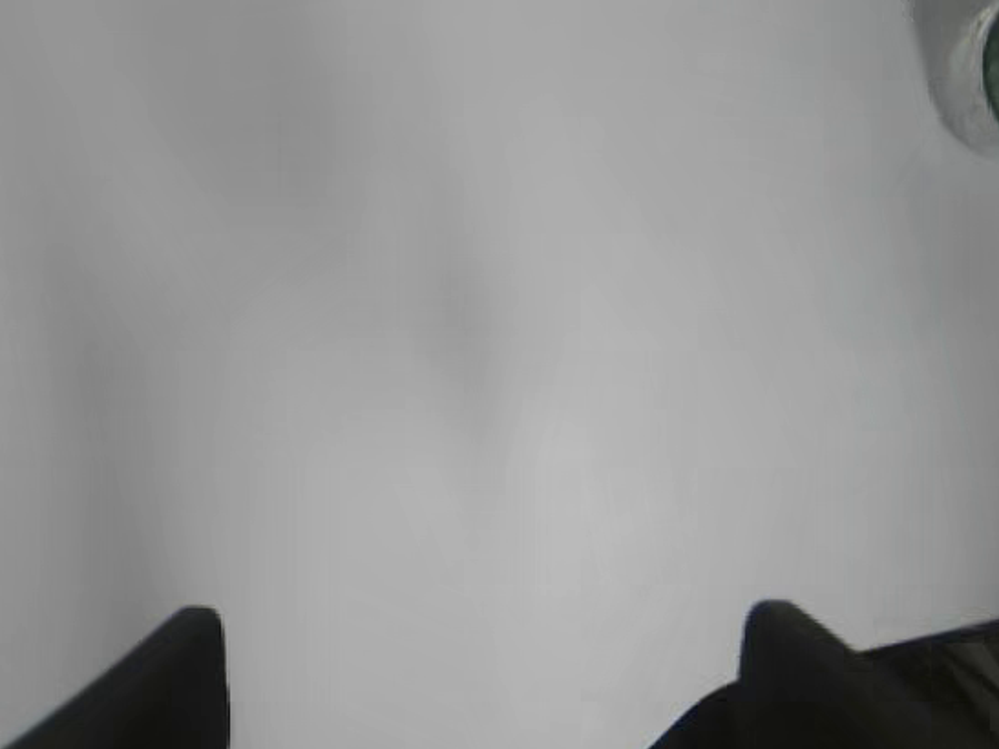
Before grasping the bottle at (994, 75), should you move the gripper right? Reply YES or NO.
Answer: YES.
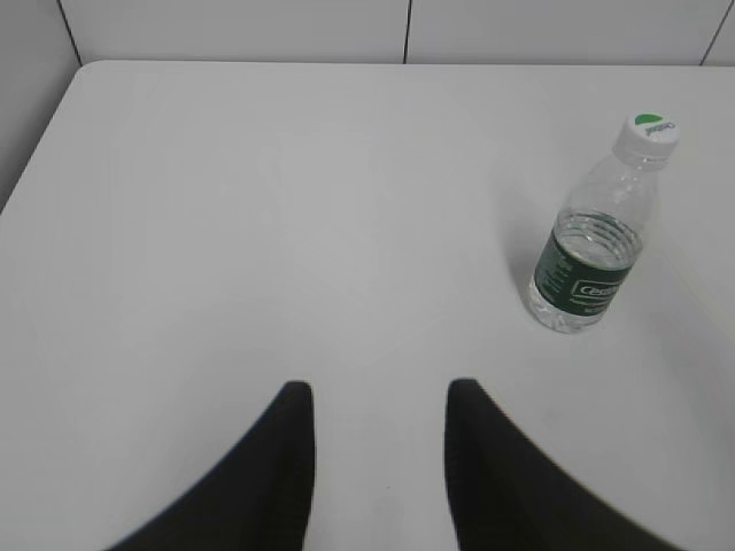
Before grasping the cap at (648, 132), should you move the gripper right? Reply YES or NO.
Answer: YES.
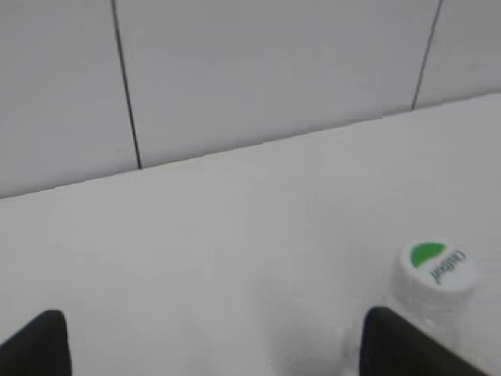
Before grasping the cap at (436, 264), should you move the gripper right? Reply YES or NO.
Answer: YES.
